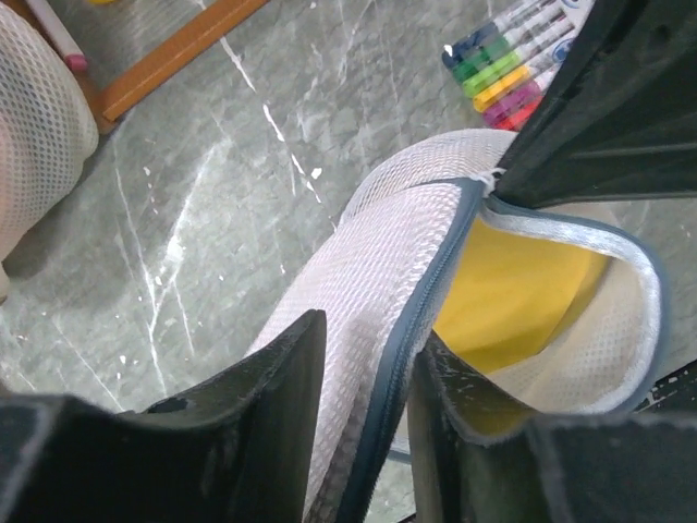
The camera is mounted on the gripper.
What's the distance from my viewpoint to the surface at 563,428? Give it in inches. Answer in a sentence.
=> Looking through the camera, the surface at 563,428 is about 1.3 inches away.
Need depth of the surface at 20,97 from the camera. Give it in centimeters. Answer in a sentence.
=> Relative to the camera, the surface at 20,97 sits at a depth of 27.6 centimeters.
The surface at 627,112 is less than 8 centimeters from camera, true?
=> no
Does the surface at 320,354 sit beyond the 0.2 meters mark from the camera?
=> no
